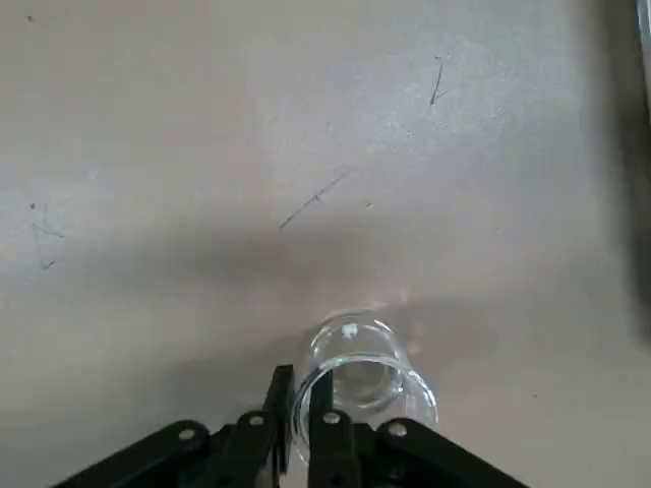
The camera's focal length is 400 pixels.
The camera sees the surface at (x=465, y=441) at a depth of 19.7 cm.
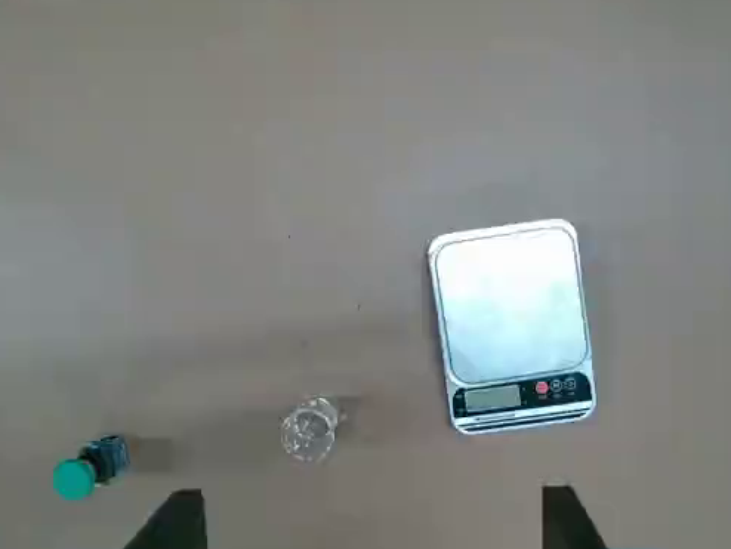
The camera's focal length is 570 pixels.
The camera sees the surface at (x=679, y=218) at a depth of 55.9 cm.
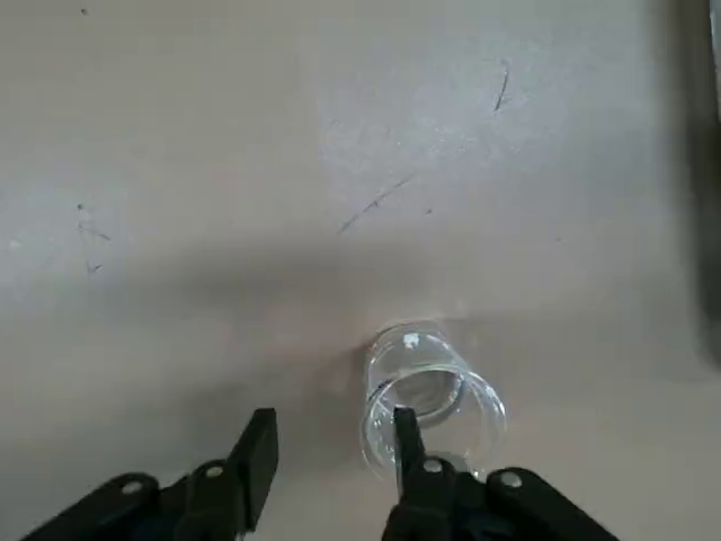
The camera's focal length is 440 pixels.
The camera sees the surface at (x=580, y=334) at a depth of 20.1 cm.
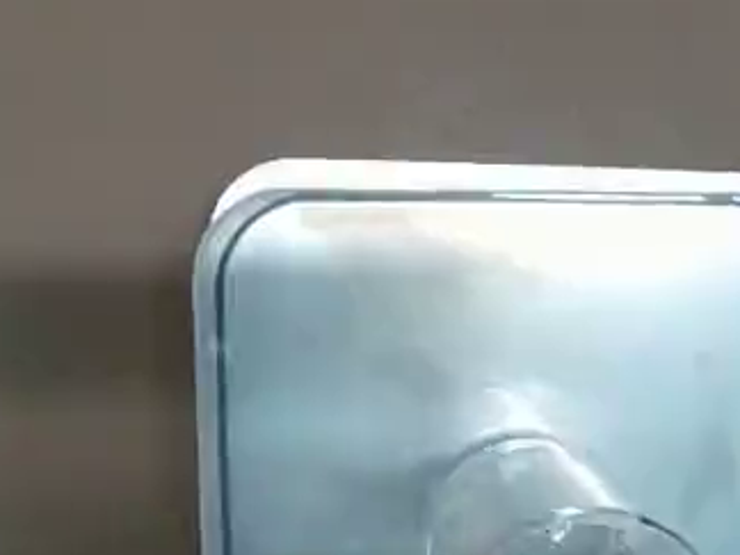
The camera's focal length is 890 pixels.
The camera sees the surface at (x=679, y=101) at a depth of 22.7 cm.
